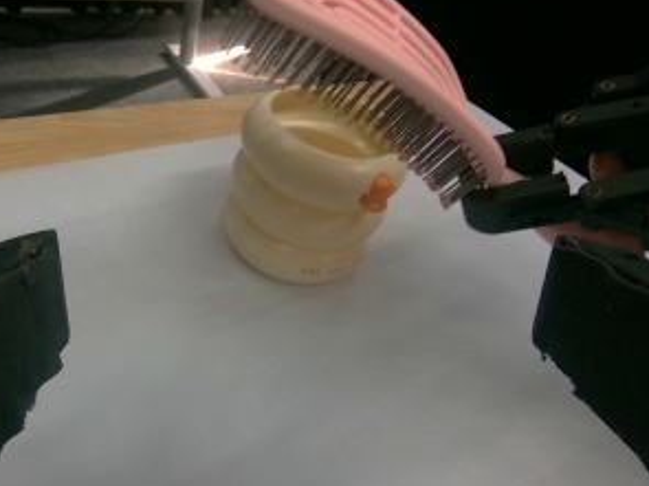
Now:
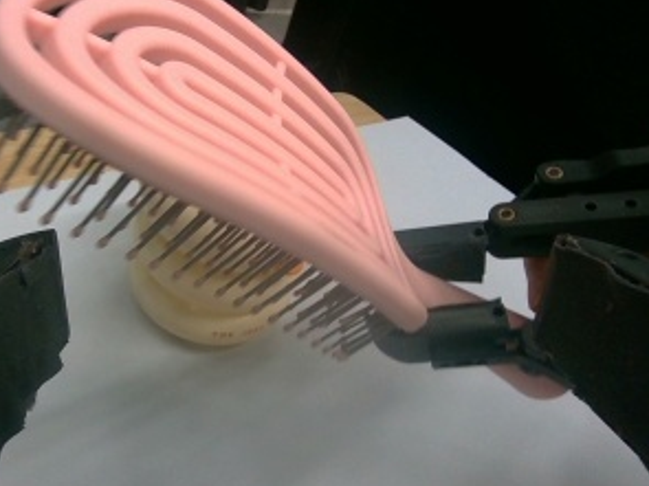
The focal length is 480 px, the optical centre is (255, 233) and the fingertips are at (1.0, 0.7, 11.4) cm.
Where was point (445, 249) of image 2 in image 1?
[519, 147]
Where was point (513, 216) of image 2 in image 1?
[574, 119]
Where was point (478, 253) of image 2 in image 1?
[546, 149]
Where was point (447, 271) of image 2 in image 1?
[522, 167]
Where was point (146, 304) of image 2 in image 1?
[238, 242]
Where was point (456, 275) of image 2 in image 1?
[530, 171]
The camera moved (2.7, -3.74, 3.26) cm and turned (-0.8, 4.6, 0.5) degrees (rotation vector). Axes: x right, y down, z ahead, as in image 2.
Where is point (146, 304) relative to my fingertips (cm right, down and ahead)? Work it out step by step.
Match in image 1: (238, 242)
Lens distortion: small
Without the rotation = (238, 242) rotated by (0.8, -4.6, -0.5) degrees = (199, 236)
Disparity in y = 236 - 304 = -68 px
Pixels from centre = 236 - 233 = 3 px
Depth = (focal length · move down - pixels from centre · move ahead) / disparity = (480 · (-3.74) - 3 · 3.26) / (-68) = (-1795.2 - 9.78) / (-68) = -1804.98 / (-68) = 26.5 cm
Right of the camera = (x - centre x) · depth / focal length = (146 - 255) · 26.5 / 480 = -6.0 cm
Down from the camera = (y - centre y) · depth / focal length = (304 - 233) · 26.5 / 480 = 3.9 cm
From the fingertips = (right, down, depth) - fingertips = (-6.0, 3.9, 26.5) - (1.0, 0.7, 11.4) = (-7.0, 3.2, 15.1) cm
Would closing now pinch that exact spot? no
